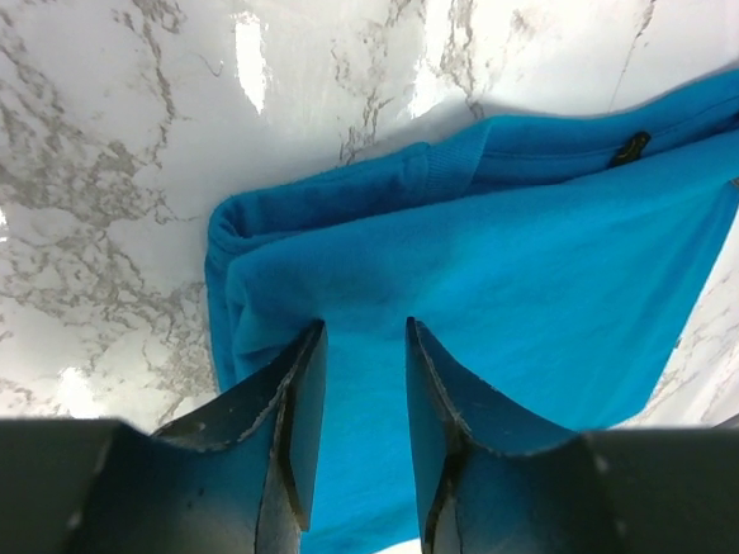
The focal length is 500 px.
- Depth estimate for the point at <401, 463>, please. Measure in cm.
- From where the picture was taken, the point at <401, 463> is about 21.6 cm away.
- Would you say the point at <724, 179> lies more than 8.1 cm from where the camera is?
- yes
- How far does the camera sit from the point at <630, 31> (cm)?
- In this image, the depth of the point at <630, 31> is roughly 15.4 cm.
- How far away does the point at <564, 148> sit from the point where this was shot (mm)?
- The point at <564, 148> has a depth from the camera of 166 mm.
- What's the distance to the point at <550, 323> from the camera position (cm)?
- In camera coordinates, the point at <550, 323> has a depth of 20.8 cm.
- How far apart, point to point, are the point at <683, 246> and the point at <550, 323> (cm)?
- The Euclidean distance from the point at <683, 246> to the point at <550, 323> measures 8.0 cm.
